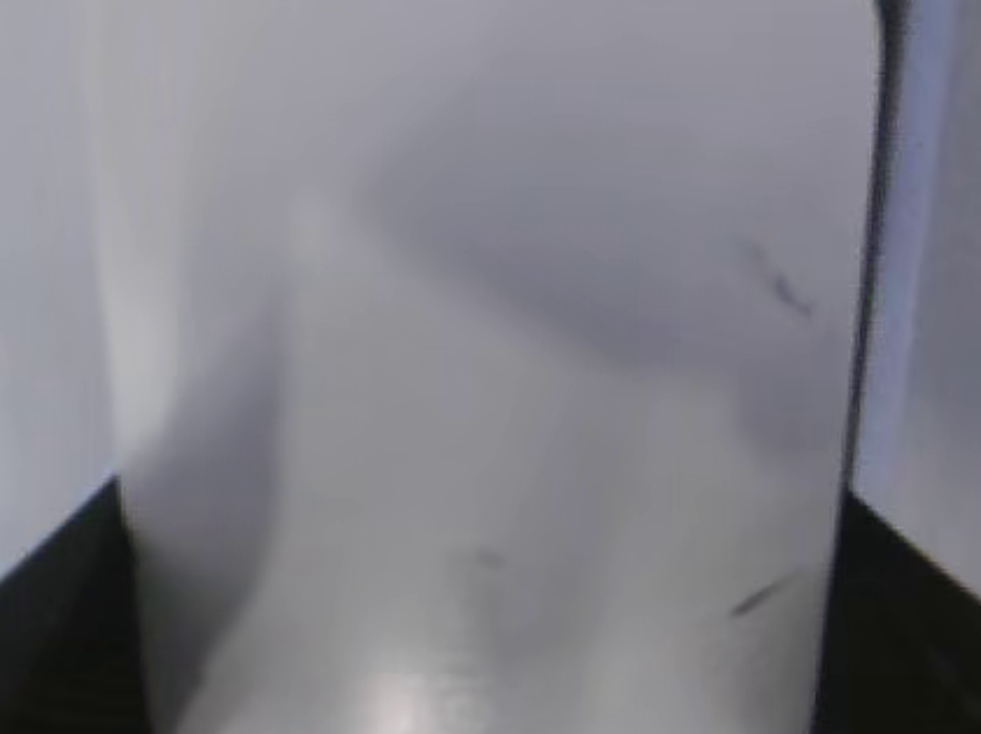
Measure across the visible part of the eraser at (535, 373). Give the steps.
Physical size ≈ 5.9 cm
Endpoints: (113, 373), (849, 373)
Apparent size = 849 - 113 = 736 px
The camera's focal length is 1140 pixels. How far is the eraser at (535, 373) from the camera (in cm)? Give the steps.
Depth = focal length · physical size / apparent size = 1140 · 5.9 / 736 = 9.1 cm
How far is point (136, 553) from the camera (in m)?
0.098
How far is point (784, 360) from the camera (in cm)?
9.0
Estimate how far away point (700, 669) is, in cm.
9.8
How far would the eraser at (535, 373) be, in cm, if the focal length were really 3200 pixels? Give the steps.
Depth = focal length · physical size / apparent size = 3200 · 5.9 / 736 = 25.7 cm
